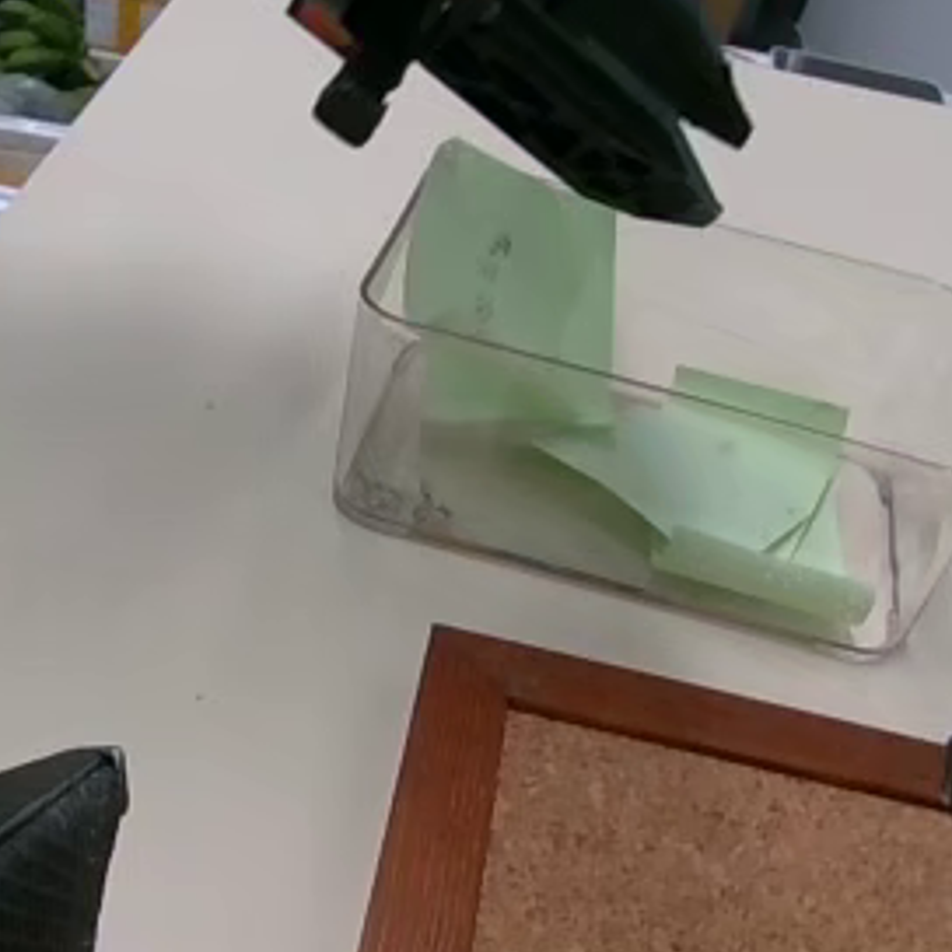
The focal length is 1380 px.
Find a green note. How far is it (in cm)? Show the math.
Location: (509, 260)
Edge pixels: (407, 283), (614, 283)
Size in the image = 614 − 407 = 207 px
Real size ≈ 5.5 cm
Depth = focal length × real size ÷ size in the image = 1380 × 5.5 ÷ 207 = 36.7 cm
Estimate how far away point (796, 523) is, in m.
0.311
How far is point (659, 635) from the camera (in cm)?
31.1
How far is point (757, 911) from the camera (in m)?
0.243
